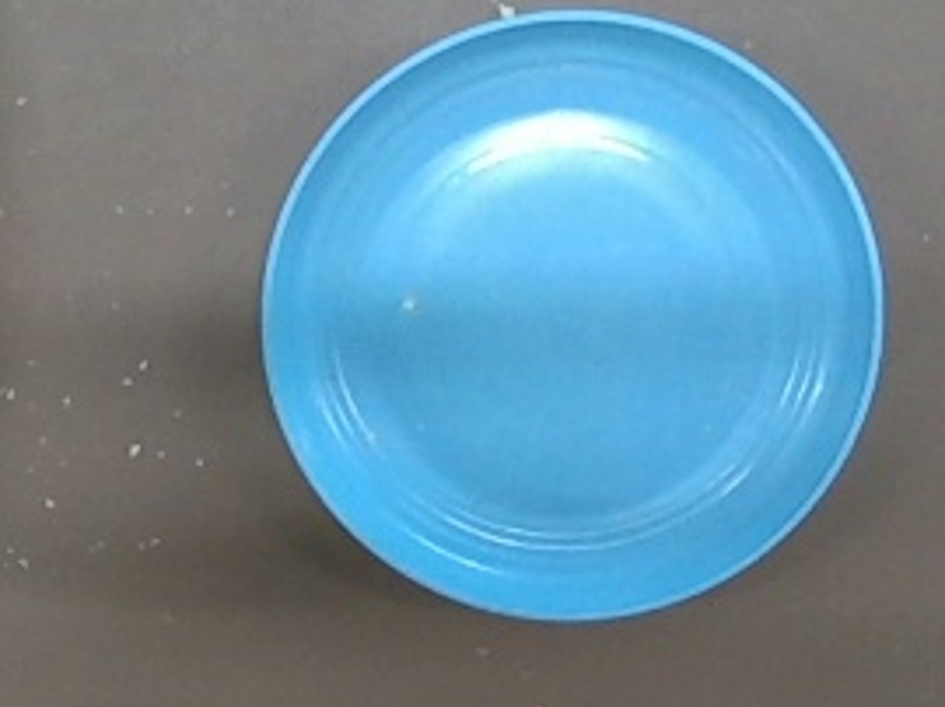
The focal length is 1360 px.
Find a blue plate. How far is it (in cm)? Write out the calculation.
Location: (575, 292)
Edge pixels: (264, 315), (883, 315)
Size in pixels = 883 − 264 = 619 px
Actual size ≈ 19.8 cm
Distance from the camera = focal length × actual size ÷ size in pixels = 1360 × 19.8 ÷ 619 = 43.5 cm
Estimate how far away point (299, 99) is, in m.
0.449
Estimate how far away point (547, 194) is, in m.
0.446
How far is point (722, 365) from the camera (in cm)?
45.3
